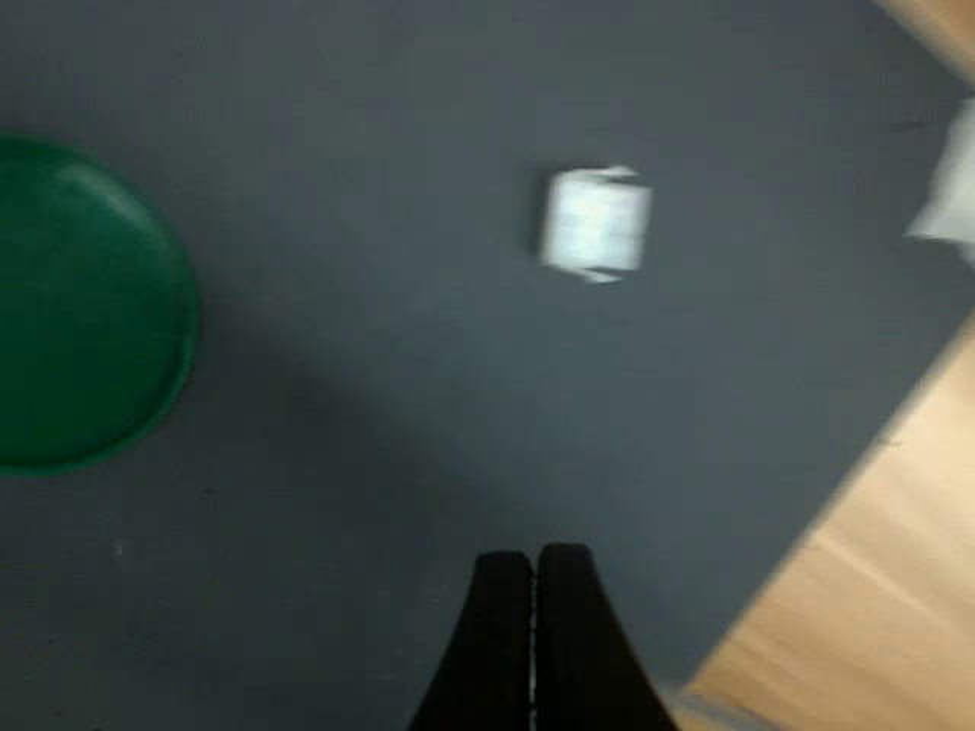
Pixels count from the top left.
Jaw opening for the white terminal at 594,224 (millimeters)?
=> roughly 30 mm
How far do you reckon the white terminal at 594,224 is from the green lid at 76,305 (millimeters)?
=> roughly 138 mm
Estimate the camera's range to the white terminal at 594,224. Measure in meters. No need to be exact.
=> roughly 0.25 m
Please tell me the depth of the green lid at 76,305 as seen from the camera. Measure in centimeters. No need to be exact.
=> roughly 24 cm
